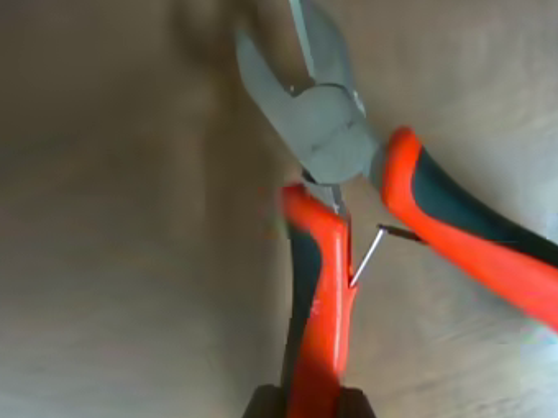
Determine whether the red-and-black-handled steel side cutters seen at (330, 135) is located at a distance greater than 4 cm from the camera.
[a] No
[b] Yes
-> [b] Yes
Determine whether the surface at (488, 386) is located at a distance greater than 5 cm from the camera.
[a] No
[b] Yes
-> [b] Yes
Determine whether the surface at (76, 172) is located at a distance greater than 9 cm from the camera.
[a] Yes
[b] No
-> [a] Yes
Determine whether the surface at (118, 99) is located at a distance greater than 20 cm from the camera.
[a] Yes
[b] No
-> [b] No
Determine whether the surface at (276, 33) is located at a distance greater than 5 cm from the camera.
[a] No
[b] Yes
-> [b] Yes
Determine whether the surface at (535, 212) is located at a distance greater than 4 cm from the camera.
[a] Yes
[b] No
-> [a] Yes
